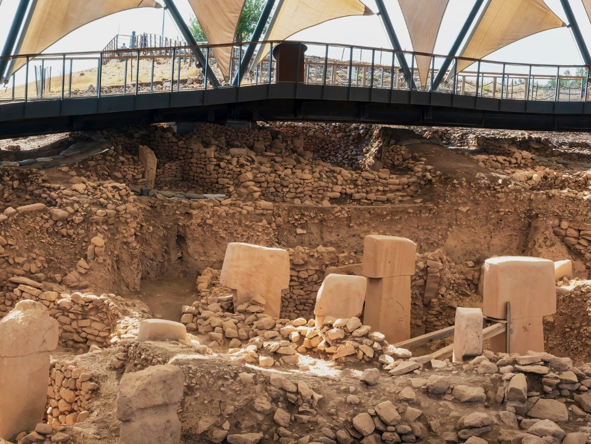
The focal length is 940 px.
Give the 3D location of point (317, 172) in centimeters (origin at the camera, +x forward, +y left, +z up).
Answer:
(1858, -42, 96)

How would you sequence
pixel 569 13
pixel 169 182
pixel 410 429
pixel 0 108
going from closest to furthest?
pixel 410 429 → pixel 0 108 → pixel 169 182 → pixel 569 13

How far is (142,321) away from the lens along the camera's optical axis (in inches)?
421

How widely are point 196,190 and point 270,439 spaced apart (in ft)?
37.3

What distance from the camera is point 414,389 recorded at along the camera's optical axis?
27.3ft

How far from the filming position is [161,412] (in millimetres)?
7342

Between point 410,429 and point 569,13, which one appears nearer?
point 410,429

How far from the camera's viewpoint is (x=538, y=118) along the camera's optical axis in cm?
2289

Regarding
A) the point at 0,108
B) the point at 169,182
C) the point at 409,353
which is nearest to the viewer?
the point at 409,353

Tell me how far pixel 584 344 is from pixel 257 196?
722cm

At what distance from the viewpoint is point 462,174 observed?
19.1 m

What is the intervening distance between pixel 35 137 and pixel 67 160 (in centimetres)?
205

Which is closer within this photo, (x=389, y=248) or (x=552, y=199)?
(x=389, y=248)

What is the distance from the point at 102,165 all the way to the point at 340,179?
4.63 metres

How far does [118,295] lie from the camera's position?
13.9 meters

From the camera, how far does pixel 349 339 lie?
9.79 m

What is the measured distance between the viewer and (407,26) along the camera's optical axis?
21735mm

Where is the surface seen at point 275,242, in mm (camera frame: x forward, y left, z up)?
(16390, 351, -364)

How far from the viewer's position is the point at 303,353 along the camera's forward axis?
392 inches

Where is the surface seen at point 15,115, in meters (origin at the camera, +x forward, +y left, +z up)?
(16.13, 4.86, 1.84)

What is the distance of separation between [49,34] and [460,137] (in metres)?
10.4

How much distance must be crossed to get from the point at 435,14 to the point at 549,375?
578 inches
